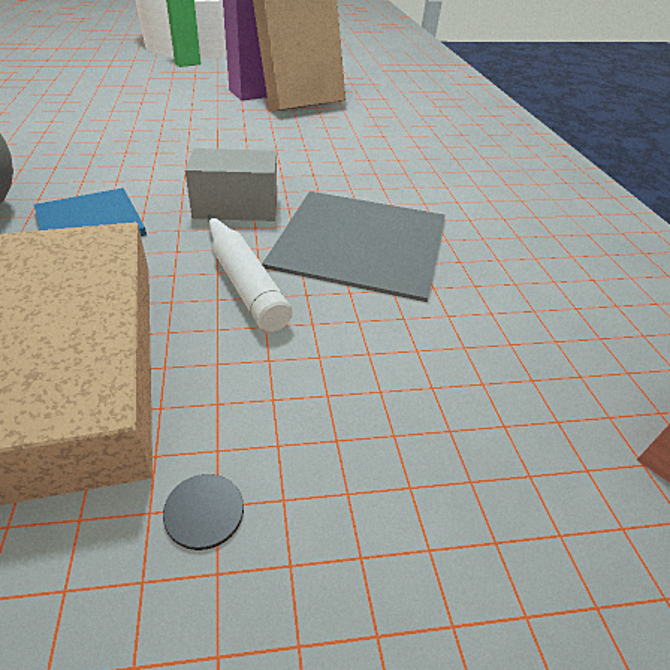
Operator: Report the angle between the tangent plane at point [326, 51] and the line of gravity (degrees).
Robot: Approx. 21°
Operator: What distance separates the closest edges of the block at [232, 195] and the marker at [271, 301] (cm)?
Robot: Approx. 1.0 centimeters
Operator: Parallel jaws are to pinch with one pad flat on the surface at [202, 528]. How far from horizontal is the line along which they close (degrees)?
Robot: Approx. 90°
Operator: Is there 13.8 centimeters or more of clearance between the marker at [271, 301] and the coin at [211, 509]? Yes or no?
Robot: No
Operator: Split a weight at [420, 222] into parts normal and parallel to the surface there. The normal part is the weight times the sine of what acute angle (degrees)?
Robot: Approx. 90°
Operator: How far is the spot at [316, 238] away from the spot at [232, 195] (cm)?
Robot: Approx. 5.5 centimeters
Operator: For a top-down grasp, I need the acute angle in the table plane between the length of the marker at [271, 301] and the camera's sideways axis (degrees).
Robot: Approx. 62°
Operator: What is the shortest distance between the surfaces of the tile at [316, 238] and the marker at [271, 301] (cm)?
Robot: Approx. 0.6 centimeters
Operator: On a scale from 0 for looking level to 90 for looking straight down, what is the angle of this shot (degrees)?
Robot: Approx. 42°
